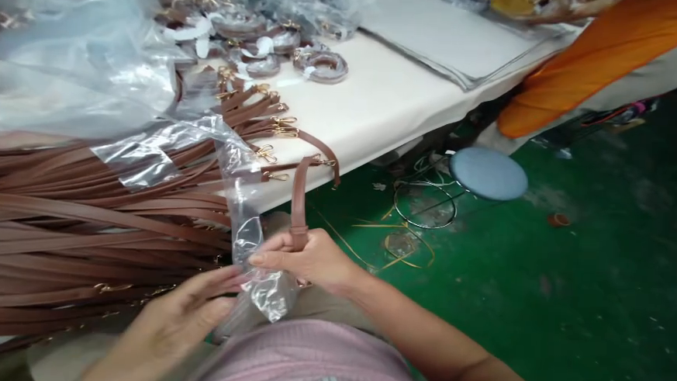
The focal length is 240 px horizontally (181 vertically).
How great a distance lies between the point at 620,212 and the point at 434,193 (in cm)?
153.5

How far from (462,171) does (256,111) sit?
0.72 meters

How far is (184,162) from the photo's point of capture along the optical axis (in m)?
0.29

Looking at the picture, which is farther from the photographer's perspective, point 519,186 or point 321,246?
point 519,186

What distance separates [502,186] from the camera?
856mm

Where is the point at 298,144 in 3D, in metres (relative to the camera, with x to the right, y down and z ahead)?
(-0.066, -0.100, 0.392)

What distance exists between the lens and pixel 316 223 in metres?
1.12

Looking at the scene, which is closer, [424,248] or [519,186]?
[519,186]

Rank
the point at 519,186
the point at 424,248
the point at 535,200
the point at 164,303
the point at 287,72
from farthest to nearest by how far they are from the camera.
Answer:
1. the point at 535,200
2. the point at 424,248
3. the point at 519,186
4. the point at 287,72
5. the point at 164,303

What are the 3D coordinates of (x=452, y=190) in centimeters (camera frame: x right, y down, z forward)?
(63.3, -0.5, 136.8)

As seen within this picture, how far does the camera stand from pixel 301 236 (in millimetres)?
269

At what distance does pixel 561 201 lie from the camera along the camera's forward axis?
5.299 feet

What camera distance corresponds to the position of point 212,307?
0.20 metres

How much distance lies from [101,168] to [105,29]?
0.31 metres

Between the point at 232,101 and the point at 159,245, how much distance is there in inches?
11.65

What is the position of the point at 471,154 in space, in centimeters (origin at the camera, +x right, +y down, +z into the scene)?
(48.6, -17.8, 90.4)

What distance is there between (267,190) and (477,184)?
742 millimetres

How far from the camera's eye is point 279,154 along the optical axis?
374 mm

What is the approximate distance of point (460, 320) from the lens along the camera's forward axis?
3.447 feet

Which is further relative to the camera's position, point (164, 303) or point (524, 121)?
point (524, 121)

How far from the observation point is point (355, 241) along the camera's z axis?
3.661 feet

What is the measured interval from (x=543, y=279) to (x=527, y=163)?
0.94m

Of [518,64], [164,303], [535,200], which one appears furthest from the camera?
[535,200]
